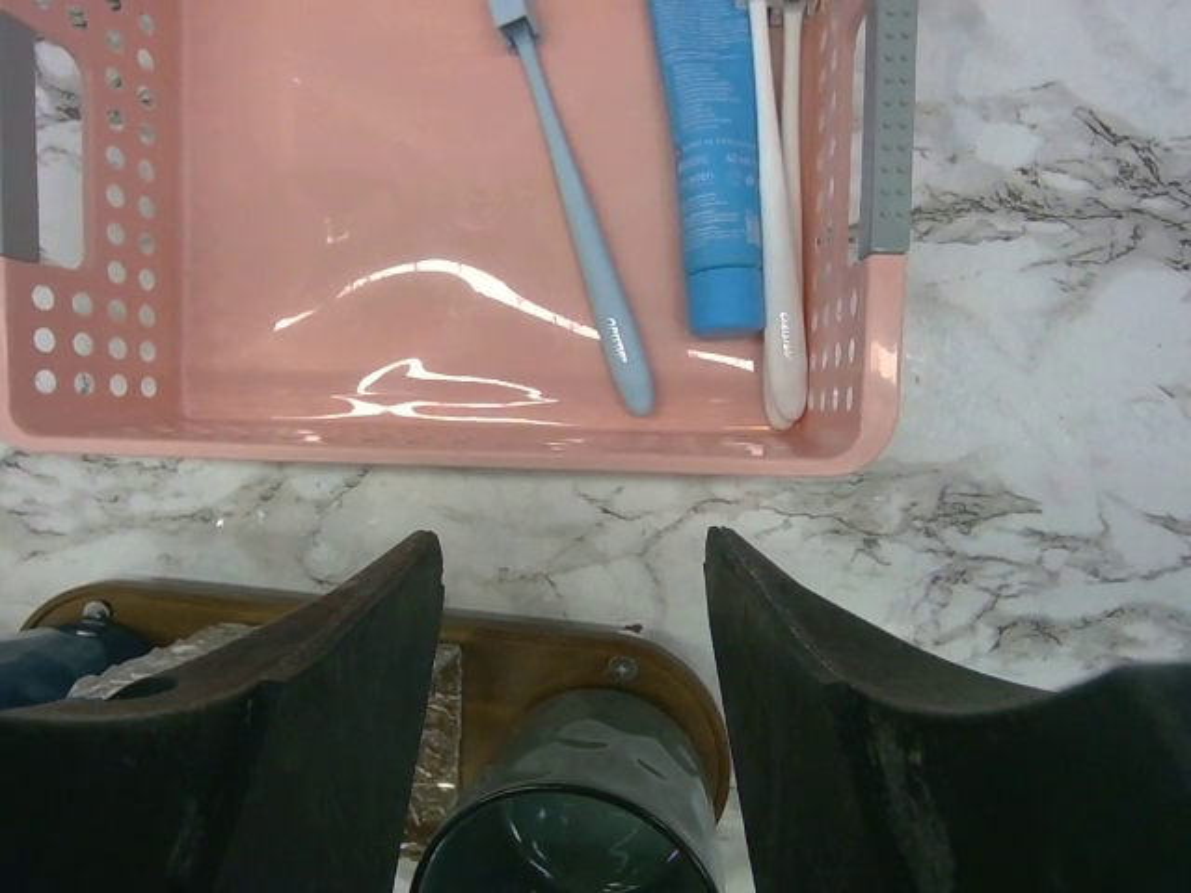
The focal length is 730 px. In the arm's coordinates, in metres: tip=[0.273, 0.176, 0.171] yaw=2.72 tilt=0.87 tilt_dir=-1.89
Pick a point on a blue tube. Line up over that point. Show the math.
Blue tube: at (704, 38)
Going straight down, the gripper lands at: (632, 496)
Offset right in the picture: about 0.031 m
Offset up in the picture: about 0.174 m
Picture right, in the arm's axes = (cos(yaw), sin(yaw)) = (cos(2.72), sin(2.72)) = (-0.912, 0.409)
Picture up, in the arm's axes = (-sin(yaw), cos(yaw)) = (-0.409, -0.912)
Move = offset right * picture right + offset up * picture up = 0.031 * (-0.912, 0.409) + 0.174 * (-0.409, -0.912) = (-0.099, -0.146) m
Target = tip + move = (0.273, 0.176) + (-0.099, -0.146) = (0.174, 0.030) m
Length of the move = sqrt((-0.099)^2 + (-0.146)^2) = 0.176 m
Lined up already (within 0.02 m)? 0.176 >= 0.02, so no
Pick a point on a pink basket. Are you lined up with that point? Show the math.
Pink basket: at (328, 274)
Going straight down, the gripper lands at: (632, 496)
Offset right in the picture: about -0.128 m
Offset up in the picture: about 0.096 m
Picture right, in the arm's axes = (cos(yaw), sin(yaw)) = (cos(2.72), sin(2.72)) = (-0.912, 0.409)
Picture up, in the arm's axes = (-sin(yaw), cos(yaw)) = (-0.409, -0.912)
Move = offset right * picture right + offset up * picture up = -0.128 * (-0.912, 0.409) + 0.096 * (-0.409, -0.912) = (0.077, -0.140) m
Target = tip + move = (0.273, 0.176) + (0.077, -0.140) = (0.350, 0.036) m
Length of the move = sqrt(0.077^2 + (-0.140)^2) = 0.160 m
Lined up (within 0.02 m)? 0.160 >= 0.02, so no
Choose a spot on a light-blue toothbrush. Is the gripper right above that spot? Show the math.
Light-blue toothbrush: at (626, 330)
Going straight down, the gripper lands at: (632, 496)
Offset right in the picture: about 0.000 m
Offset up in the picture: about 0.067 m
Picture right, in the arm's axes = (cos(yaw), sin(yaw)) = (cos(2.72), sin(2.72)) = (-0.912, 0.409)
Picture up, in the arm's axes = (-sin(yaw), cos(yaw)) = (-0.409, -0.912)
Move = offset right * picture right + offset up * picture up = 0.000 * (-0.912, 0.409) + 0.067 * (-0.409, -0.912) = (-0.027, -0.061) m
Target = tip + move = (0.273, 0.176) + (-0.027, -0.061) = (0.246, 0.115) m
Length of the move = sqrt((-0.027)^2 + (-0.061)^2) = 0.067 m
Lined up (within 0.02 m)? 0.067 >= 0.02, so no
